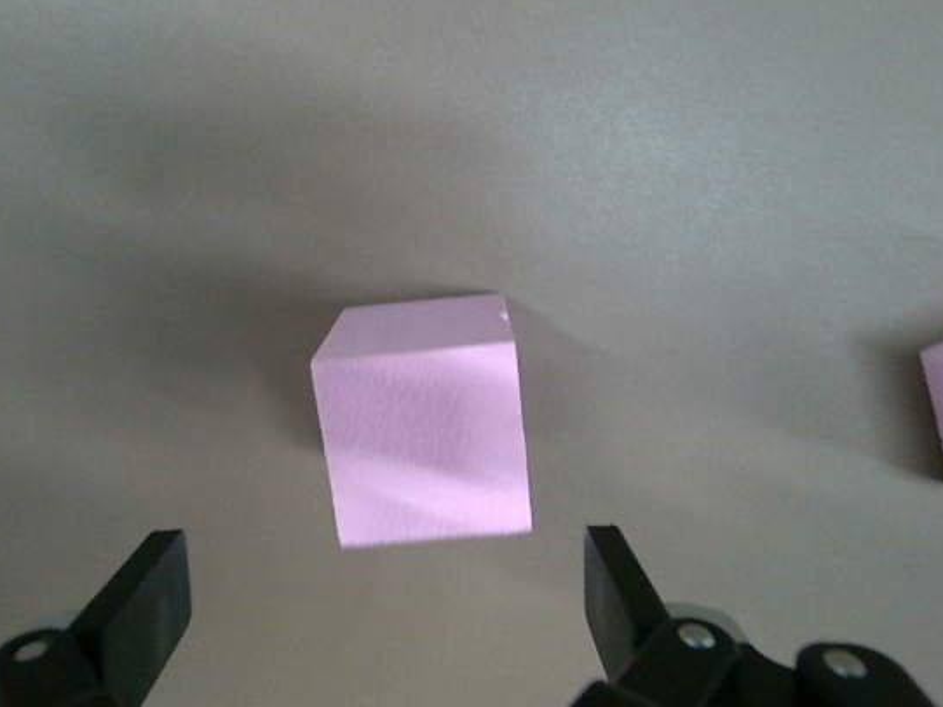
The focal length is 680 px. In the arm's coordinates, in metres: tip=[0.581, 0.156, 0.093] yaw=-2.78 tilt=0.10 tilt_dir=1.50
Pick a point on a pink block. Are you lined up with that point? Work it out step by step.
Pink block: at (419, 418)
Going straight down, the gripper lands at: (398, 479)
Offset right in the image ≈ 0.007 m
Offset up in the image ≈ 0.018 m
Image right, in the arm's axes = (cos(yaw), sin(yaw)) = (cos(-2.78), sin(-2.78)) = (-0.935, -0.354)
Image up, in the arm's axes = (-sin(yaw), cos(yaw)) = (0.354, -0.935)
Move = offset right × image right + offset up × image up = 0.007 × (-0.935, -0.354) + 0.018 × (0.354, -0.935) = (0.000, -0.019) m
Target = tip + move = (0.581, 0.156) + (0.000, -0.019) = (0.581, 0.137) m
Length of the move = √(0.000² + (-0.019)²) = 0.019 m
Lined up (within 0.02 m)? 0.019 < 0.02, so yes
